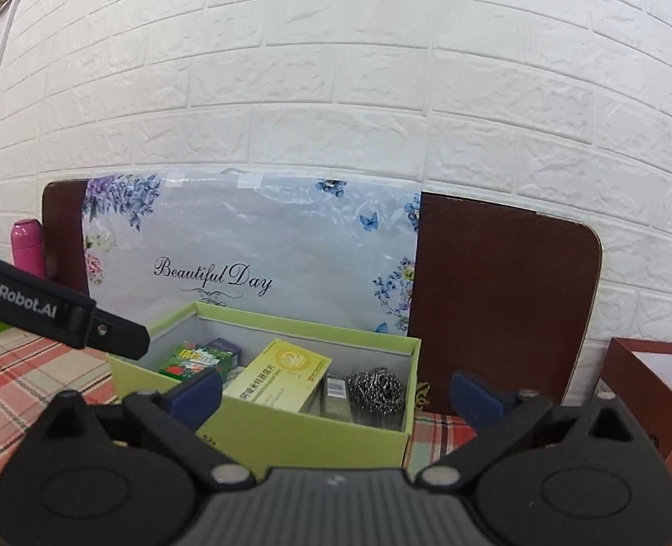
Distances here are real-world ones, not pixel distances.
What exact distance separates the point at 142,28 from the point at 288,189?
14.68 inches

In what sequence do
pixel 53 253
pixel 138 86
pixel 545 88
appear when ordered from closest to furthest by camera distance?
pixel 545 88
pixel 138 86
pixel 53 253

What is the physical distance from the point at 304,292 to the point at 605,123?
402 mm

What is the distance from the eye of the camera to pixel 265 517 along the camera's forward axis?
4.4 centimetres

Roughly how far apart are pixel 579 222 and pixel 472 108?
166 millimetres

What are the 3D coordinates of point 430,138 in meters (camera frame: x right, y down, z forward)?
(0.099, -0.142, 0.350)

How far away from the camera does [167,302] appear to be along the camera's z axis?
43.9 cm

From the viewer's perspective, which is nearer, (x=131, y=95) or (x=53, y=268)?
(x=131, y=95)

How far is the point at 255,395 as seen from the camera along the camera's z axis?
0.948 feet

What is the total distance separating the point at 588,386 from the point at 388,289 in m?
0.299

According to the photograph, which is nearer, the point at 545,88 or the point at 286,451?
the point at 286,451

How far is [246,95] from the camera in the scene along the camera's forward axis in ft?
1.253

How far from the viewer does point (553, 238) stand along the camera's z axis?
321mm

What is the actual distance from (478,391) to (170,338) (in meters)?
0.360

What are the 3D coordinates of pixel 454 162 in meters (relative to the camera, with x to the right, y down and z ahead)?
(0.125, -0.117, 0.350)

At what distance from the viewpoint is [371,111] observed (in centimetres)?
35.7

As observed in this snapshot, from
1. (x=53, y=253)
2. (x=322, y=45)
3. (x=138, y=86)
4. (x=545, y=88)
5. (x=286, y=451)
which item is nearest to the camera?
(x=286, y=451)

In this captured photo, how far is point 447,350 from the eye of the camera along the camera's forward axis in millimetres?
368

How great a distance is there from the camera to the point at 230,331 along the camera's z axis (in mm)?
416

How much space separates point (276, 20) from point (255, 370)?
0.400 m

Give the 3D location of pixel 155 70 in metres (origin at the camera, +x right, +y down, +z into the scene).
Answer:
(-0.253, -0.289, 0.399)

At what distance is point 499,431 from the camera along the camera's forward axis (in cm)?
6.9

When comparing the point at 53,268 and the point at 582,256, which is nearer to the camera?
the point at 582,256
